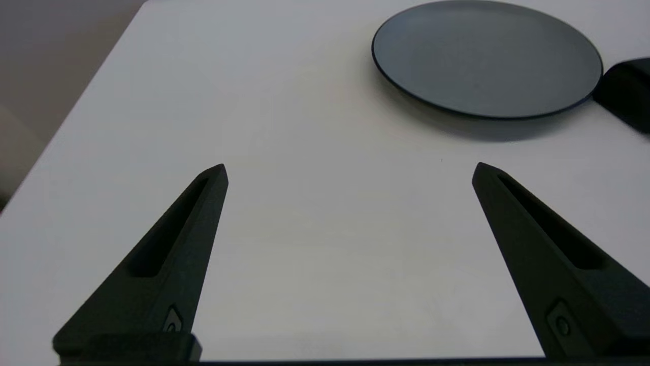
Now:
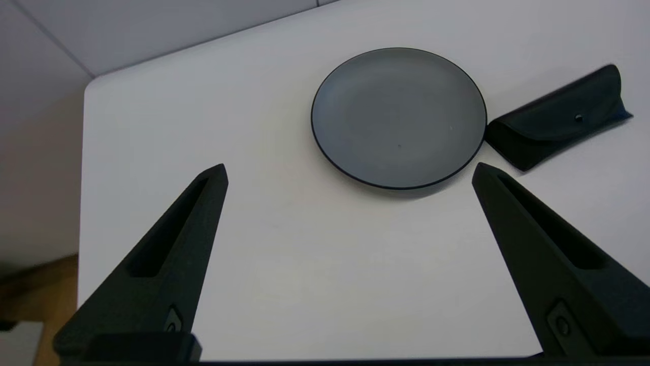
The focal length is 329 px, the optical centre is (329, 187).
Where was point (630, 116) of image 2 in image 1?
out of view
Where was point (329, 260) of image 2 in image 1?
[355, 184]
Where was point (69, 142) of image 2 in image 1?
hidden
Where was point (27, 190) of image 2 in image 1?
[58, 116]
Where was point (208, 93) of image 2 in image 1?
[262, 20]
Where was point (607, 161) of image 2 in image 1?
out of view
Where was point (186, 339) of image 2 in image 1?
on the gripper
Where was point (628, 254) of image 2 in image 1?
out of view
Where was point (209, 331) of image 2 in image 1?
hidden
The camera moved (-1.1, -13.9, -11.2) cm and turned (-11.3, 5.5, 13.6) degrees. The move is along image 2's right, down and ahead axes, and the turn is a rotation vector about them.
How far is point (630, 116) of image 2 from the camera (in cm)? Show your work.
In image 1: out of view, so can't triangulate
Estimated depth: about 40.1 cm
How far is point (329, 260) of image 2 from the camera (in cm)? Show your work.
In image 1: (355, 184)
Lens distortion: small
Corrected for the turn = (355, 184) rotated by (11.3, -5.5, -13.6) degrees = (315, 116)
Shift in y = 116 - 260 = -144 px
Pixels from centre = 116 - 187 = -71 px
Depth = (focal length * move down - pixels from centre * move ahead) / shift = (329 * (-13.9) - (-71) * (-11.2)) / (-144) = (-4573.1 - 795.2) / (-144) = -5368.3 / (-144) = 37.3 cm
